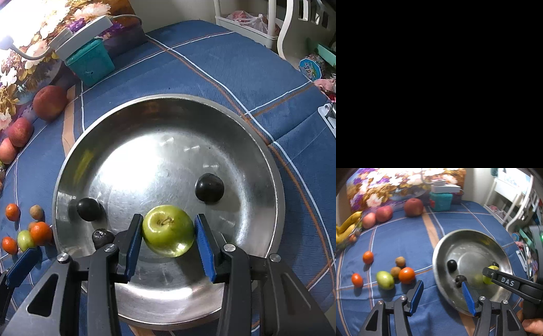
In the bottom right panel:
Q1. Tell me how far into the scene the teal box at (441, 200) sits, measured from the camera. Measure in cm. Digits only.
A1. 28.9

Q2. What's the z-distance of the wrinkled dark plum at (459, 280) from the camera, in cm? Digits only.
A2. 16.5

Q3. Depth comparison between the green fruit at (385, 281) and the steel bowl at (440, 251): which is farther?
A3. steel bowl

